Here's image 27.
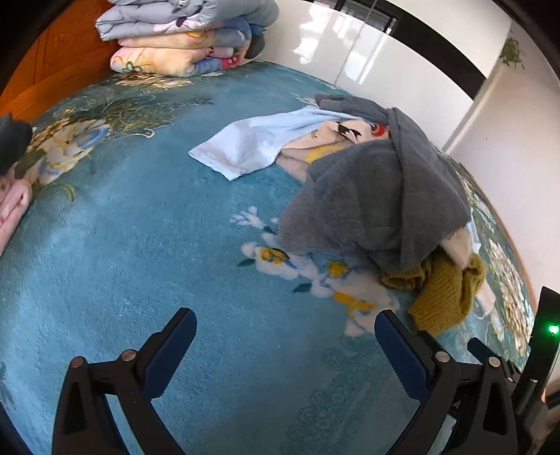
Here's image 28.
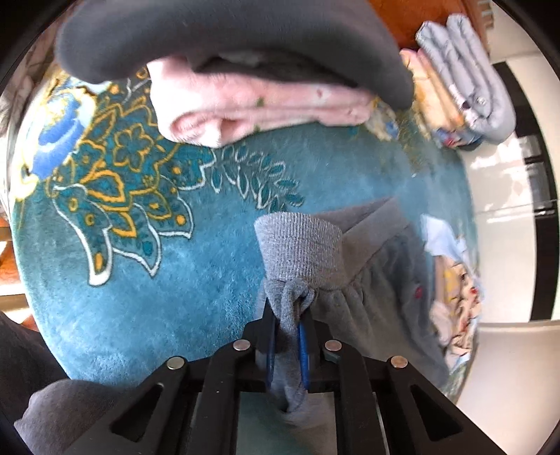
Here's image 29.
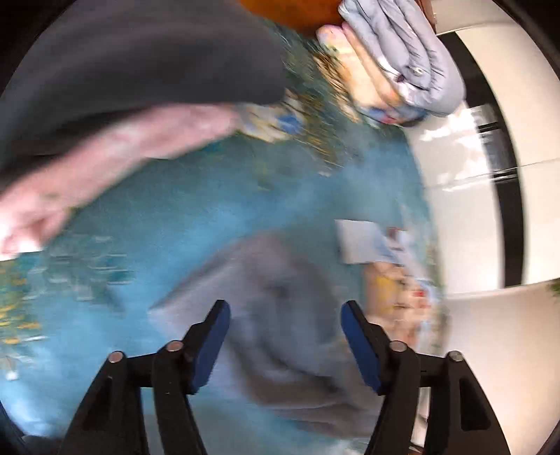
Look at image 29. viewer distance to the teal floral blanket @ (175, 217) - 20 cm.
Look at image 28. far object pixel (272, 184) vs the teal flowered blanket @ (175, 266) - Pixel (272, 184).
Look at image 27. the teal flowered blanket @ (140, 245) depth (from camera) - 17 cm.
